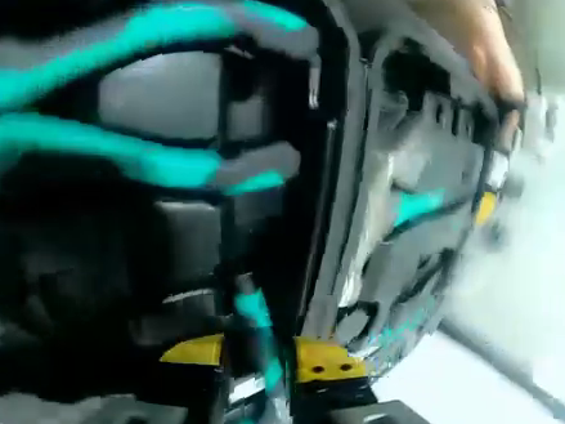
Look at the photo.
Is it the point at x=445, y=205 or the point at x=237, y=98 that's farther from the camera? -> The point at x=445, y=205
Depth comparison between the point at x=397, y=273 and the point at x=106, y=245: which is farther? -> The point at x=397, y=273
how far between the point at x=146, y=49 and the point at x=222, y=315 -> About 8.6 cm
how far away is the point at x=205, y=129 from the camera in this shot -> About 6.7 cm
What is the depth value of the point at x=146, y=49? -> About 4.8 cm
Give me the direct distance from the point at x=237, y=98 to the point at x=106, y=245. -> About 5.3 cm
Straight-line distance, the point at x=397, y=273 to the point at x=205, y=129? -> About 15.0 cm
